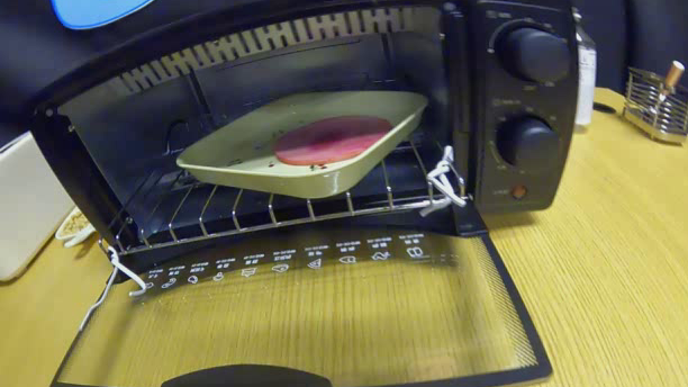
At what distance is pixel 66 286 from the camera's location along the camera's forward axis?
27.9 cm

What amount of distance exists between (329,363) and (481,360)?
0.081 metres

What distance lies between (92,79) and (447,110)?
0.197 meters

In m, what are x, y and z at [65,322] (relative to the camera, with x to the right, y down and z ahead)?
(-0.244, 0.108, 0.235)

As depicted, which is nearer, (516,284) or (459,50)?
(459,50)

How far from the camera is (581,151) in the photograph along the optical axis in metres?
0.359

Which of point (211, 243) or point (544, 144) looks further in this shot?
point (211, 243)

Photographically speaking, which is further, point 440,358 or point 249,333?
point 249,333

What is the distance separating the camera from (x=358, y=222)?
0.253 metres

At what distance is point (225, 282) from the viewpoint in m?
0.240

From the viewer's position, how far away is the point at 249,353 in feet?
0.603

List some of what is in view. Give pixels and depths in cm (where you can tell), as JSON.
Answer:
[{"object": "worktop", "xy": [672, 320]}, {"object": "pale tray", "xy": [268, 165], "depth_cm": 22.4}, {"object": "wire rack", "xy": [234, 208]}, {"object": "pale box", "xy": [3, 206]}, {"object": "small wire holder", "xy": [659, 105]}]

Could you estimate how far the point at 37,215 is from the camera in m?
0.349

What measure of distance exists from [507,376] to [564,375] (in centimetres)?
5.4

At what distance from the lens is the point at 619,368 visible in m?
0.138

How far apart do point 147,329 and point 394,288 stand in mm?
170

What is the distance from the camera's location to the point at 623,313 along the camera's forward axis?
0.170 meters

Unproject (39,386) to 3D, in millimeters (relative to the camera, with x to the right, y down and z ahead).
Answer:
(-243, 148, 175)
